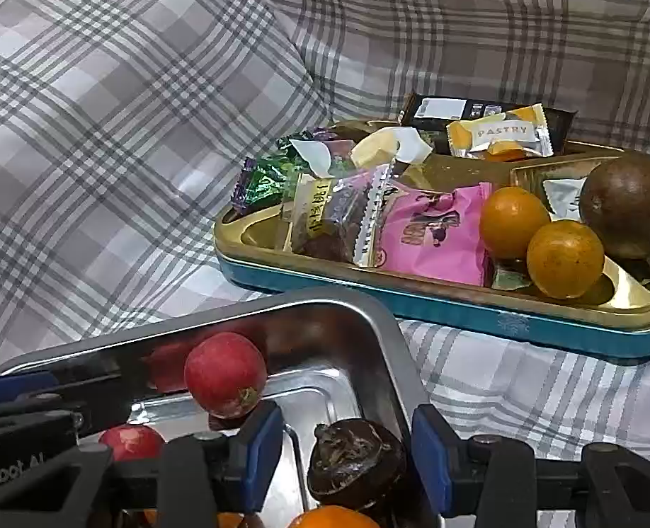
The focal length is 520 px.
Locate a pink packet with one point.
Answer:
(435,236)

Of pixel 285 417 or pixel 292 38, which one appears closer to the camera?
pixel 285 417

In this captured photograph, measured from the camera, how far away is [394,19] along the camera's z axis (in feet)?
1.355

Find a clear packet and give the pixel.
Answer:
(336,224)

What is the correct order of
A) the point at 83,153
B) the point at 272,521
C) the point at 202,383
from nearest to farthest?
the point at 272,521 < the point at 202,383 < the point at 83,153

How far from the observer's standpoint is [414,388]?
211 mm

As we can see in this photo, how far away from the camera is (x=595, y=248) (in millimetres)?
221

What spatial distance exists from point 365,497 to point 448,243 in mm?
152

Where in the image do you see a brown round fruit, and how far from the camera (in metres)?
[629, 207], 0.248 metres

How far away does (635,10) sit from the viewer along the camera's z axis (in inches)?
11.08

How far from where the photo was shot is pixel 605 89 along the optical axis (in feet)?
1.194

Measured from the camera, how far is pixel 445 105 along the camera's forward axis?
1.360ft

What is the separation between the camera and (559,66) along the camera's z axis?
37.4 cm

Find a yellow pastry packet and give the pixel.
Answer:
(499, 136)

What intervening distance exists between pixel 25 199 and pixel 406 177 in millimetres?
263

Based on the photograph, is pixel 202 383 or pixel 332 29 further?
pixel 332 29

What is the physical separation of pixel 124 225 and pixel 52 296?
0.246 ft

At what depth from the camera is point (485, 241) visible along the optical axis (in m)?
0.263

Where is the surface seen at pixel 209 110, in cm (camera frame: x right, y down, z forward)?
(-9.5, -12.6, 41.6)

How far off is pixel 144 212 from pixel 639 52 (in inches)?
15.71

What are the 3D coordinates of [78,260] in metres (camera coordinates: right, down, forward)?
(-0.176, -0.004, 0.350)
